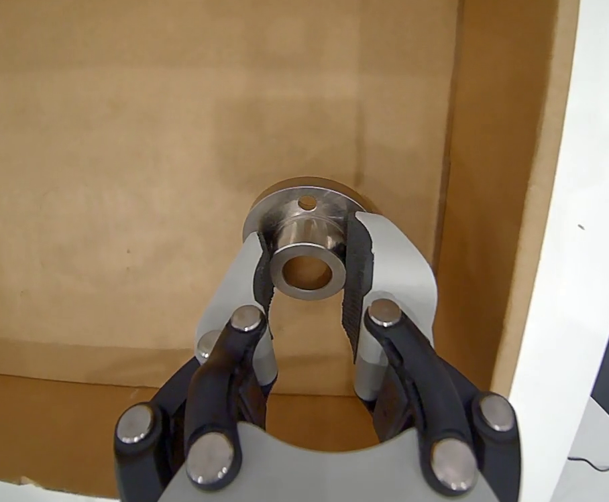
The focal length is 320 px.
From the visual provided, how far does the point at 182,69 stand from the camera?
13.9 centimetres

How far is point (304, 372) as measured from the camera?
17.9 cm

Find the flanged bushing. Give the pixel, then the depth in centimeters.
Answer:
[303, 210], 12.3 centimeters

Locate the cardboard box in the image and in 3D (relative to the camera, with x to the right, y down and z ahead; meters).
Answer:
(92, 99), at (-0.096, -0.068, 0.147)

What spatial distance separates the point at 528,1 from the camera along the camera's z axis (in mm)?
73

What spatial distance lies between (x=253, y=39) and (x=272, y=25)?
1.0cm

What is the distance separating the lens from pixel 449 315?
0.439 feet

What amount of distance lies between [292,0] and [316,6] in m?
0.010

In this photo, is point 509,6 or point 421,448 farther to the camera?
point 509,6

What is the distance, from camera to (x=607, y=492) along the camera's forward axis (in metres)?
1.082

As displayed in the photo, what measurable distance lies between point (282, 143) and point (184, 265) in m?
0.078

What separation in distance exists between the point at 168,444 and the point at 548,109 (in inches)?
4.62

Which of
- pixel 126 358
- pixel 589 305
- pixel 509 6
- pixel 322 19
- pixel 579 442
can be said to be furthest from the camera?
pixel 579 442

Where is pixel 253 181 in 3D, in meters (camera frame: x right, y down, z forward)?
(-0.024, -0.032, 0.150)

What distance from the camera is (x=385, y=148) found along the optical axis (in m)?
0.138

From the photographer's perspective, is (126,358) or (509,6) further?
(126,358)

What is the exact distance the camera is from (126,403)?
0.597 feet

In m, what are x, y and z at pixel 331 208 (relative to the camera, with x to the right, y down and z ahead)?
(0.009, -0.016, 0.122)

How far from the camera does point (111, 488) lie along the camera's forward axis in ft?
0.443
